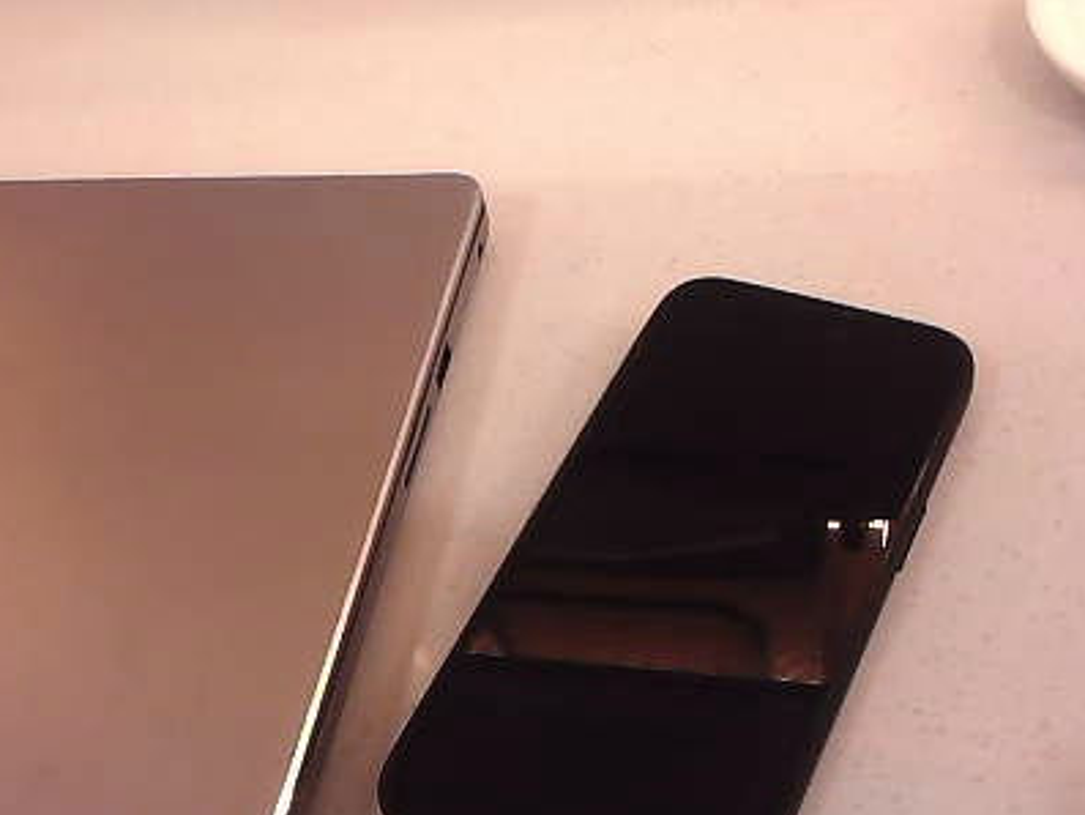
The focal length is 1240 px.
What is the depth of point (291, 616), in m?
0.273
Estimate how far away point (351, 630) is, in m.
0.271
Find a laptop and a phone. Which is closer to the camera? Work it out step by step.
Laptop: at (20, 474), depth: about 31.7 cm
Phone: at (602, 758), depth: about 25.0 cm
Depths: 25.0 < 31.7
Closer to the camera: phone
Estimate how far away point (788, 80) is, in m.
0.392
